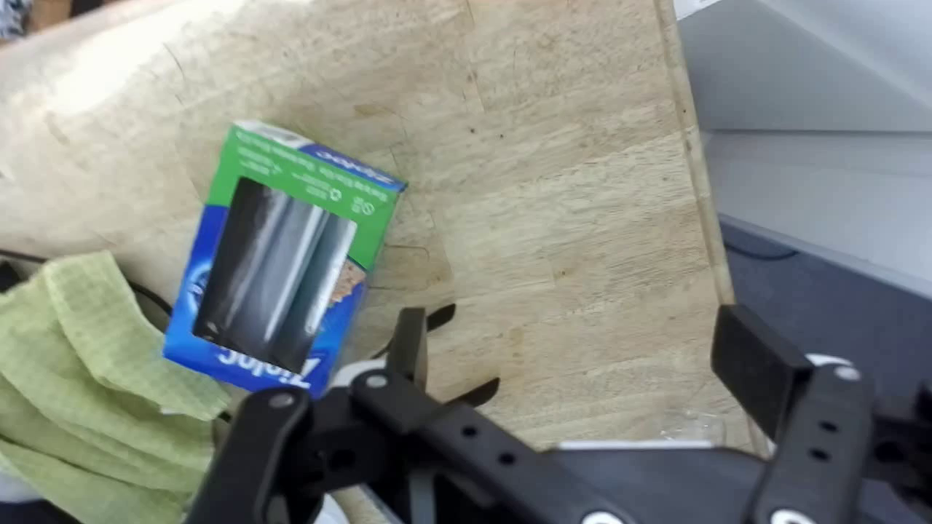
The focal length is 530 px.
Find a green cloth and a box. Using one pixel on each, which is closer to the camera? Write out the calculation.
Green cloth: at (111, 457), depth ≈ 47.1 cm
Box: at (299, 208), depth ≈ 38.6 cm
Compare the depths: 38.6 < 47.1
Answer: box
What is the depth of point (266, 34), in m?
0.428
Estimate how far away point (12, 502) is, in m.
0.485
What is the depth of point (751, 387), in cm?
13.9
